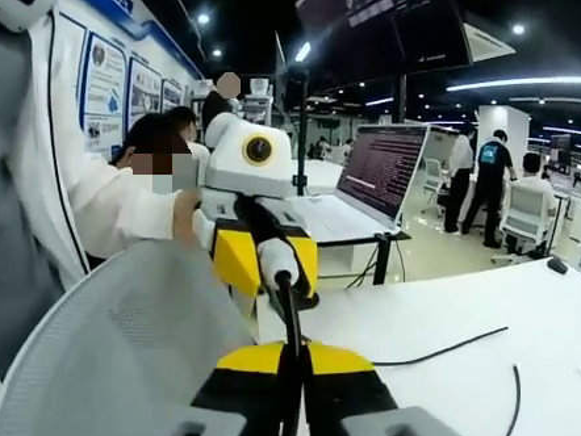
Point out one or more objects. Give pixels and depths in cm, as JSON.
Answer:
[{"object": "gland", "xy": [278, 263], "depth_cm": 14.4}]

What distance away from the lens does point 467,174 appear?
3157 mm

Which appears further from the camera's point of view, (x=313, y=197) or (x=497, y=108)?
(x=497, y=108)

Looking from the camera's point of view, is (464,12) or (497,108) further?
(497,108)

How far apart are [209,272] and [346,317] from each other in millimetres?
286

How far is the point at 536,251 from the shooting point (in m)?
2.077

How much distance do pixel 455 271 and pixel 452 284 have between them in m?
2.048

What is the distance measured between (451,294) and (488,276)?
21.1 centimetres

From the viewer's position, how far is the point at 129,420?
159 millimetres

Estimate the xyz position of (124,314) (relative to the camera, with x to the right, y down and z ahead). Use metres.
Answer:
(-0.158, 0.091, 0.217)

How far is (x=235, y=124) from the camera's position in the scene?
23.4cm

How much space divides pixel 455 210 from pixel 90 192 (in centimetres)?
398.7

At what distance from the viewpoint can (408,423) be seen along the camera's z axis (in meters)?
0.050

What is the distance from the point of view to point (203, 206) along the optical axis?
20.5 cm

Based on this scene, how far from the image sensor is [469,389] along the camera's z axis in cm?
30.0

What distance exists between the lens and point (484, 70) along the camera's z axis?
3211 mm

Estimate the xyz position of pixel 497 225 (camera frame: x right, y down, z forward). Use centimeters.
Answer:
(263.1, 8.5, 281.1)

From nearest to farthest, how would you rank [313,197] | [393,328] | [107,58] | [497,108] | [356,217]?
[393,328] < [356,217] < [313,197] < [107,58] < [497,108]
